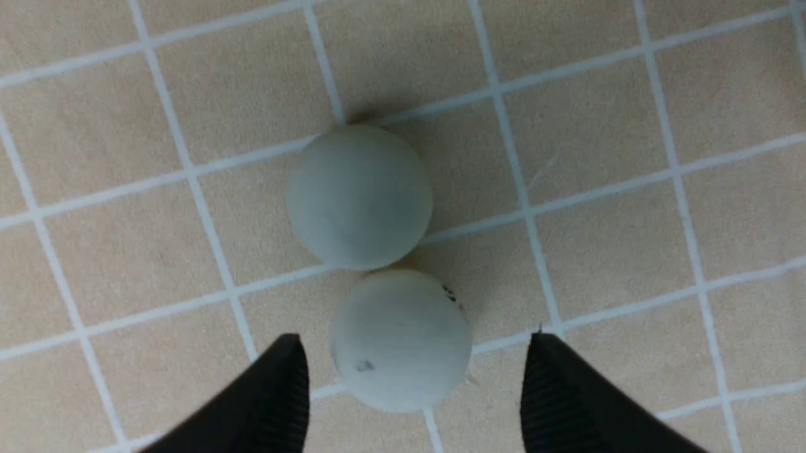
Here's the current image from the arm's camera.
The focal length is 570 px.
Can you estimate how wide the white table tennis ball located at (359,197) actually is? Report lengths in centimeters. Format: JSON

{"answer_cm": 3.7}

